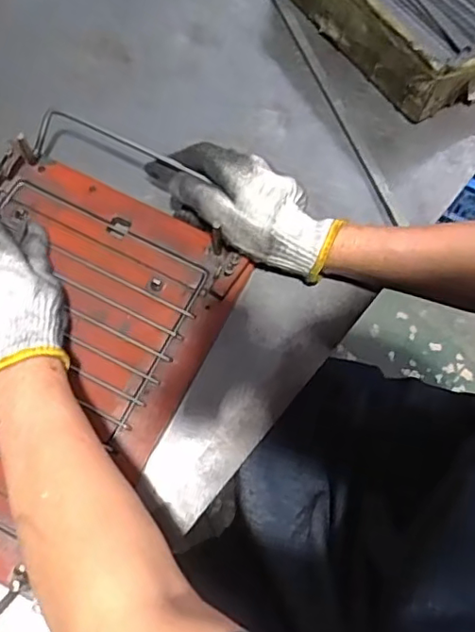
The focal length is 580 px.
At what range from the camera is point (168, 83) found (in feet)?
1.82

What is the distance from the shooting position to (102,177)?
0.52 metres

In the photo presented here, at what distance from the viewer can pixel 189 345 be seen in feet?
1.50

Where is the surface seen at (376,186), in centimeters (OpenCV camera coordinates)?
(12.4, -11.6, 51.9)

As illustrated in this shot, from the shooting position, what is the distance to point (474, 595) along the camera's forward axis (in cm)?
25.4

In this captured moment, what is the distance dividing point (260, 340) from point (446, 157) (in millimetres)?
254

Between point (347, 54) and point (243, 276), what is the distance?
0.26 m

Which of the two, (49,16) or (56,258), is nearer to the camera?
(56,258)

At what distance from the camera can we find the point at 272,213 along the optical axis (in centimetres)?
43.7

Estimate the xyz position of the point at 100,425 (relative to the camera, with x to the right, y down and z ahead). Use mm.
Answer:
(-103, 82, 430)

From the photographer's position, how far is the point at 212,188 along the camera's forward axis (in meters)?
0.45

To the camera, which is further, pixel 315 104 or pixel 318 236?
pixel 315 104

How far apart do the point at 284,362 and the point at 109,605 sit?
10.13 inches

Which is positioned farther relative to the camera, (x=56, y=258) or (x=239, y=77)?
(x=239, y=77)

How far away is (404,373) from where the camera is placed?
47.37 inches

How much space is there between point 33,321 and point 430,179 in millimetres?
370

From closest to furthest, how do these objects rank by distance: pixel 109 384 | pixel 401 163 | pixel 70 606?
pixel 70 606 < pixel 109 384 < pixel 401 163

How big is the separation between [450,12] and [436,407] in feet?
1.19

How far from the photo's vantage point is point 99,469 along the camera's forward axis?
31.6 cm

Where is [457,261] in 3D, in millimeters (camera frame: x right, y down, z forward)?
(159, -39, 419)

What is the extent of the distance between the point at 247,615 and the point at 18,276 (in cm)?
36.8

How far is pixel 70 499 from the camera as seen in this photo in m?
0.29

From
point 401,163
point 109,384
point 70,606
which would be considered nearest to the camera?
point 70,606
